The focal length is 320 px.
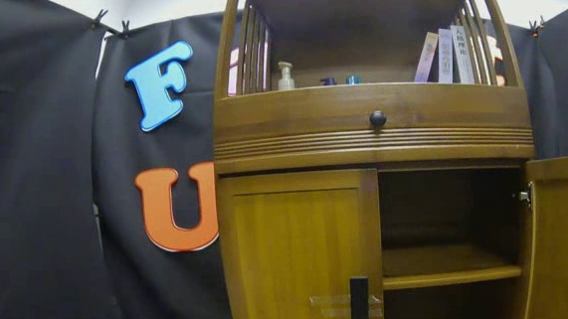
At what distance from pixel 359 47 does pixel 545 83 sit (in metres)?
0.77

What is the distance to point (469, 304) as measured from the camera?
65.7 cm

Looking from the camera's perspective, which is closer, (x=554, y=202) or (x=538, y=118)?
(x=554, y=202)

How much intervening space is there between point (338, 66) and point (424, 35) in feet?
0.87

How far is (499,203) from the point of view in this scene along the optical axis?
0.51m

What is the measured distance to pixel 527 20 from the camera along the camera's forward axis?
0.94 m

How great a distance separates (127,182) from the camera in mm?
940

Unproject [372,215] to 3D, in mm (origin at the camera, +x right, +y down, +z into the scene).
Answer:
(132, 94, 456)

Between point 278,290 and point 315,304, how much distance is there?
0.07 meters

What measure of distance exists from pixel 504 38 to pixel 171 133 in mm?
915

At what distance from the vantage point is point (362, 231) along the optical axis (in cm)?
45.7

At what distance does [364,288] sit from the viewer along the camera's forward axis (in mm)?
427

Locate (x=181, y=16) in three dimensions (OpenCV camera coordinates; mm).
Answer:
(-410, -622, 1054)

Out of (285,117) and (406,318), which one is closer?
(285,117)

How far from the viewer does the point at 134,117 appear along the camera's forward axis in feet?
3.21

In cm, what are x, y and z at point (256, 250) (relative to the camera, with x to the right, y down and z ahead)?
(-4.9, 16.4, 49.3)

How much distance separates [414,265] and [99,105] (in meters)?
1.10

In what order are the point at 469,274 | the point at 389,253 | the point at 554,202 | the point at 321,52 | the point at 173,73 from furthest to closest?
the point at 173,73
the point at 321,52
the point at 389,253
the point at 469,274
the point at 554,202

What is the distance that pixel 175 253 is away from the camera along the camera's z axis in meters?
0.90

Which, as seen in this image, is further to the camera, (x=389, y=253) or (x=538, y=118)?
(x=538, y=118)

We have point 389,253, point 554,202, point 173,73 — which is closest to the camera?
point 554,202

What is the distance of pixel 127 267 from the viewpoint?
90.7 centimetres

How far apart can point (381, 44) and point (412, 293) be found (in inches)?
30.99
